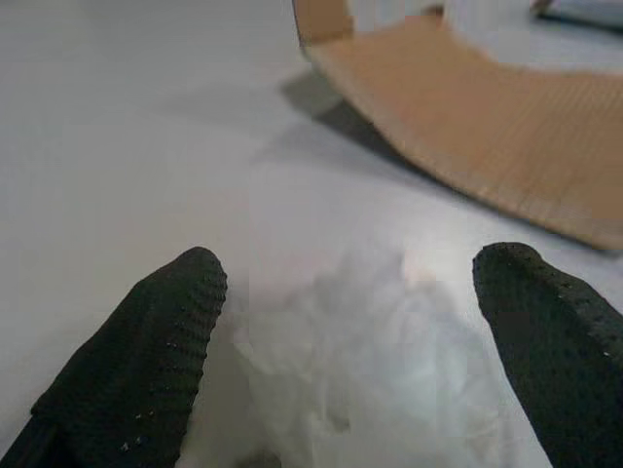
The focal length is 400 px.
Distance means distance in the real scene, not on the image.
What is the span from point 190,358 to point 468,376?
0.265ft

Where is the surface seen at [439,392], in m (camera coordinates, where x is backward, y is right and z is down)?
(-0.112, 0.036, 0.045)

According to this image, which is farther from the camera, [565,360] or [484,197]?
[484,197]

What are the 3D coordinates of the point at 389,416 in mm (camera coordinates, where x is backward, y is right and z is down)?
(-108, 21, 50)

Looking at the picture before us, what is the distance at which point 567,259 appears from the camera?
14.6 cm

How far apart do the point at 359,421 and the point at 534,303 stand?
58 millimetres

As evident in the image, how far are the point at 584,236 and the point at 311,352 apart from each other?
0.11 m

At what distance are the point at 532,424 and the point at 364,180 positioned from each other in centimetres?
12.3

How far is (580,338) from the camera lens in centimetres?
6.2

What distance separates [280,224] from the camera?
163 mm

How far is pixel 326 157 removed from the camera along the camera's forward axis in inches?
7.67

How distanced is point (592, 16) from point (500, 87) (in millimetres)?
129

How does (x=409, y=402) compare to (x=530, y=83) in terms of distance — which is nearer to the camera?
(x=409, y=402)

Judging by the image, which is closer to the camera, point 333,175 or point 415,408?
point 415,408

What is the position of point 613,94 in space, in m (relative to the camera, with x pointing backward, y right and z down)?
(-0.219, 0.170, -0.079)

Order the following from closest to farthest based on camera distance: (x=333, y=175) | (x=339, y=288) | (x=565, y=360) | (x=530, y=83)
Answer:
(x=565, y=360)
(x=339, y=288)
(x=333, y=175)
(x=530, y=83)

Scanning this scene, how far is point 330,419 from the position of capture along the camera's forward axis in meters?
0.11

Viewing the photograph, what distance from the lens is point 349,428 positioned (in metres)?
0.11

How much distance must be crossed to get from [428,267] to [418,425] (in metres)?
0.06

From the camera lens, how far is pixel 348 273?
5.58 inches

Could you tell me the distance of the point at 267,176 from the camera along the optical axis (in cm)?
18.6

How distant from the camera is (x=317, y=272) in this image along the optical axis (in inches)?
5.62

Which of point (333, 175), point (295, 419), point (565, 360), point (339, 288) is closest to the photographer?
point (565, 360)
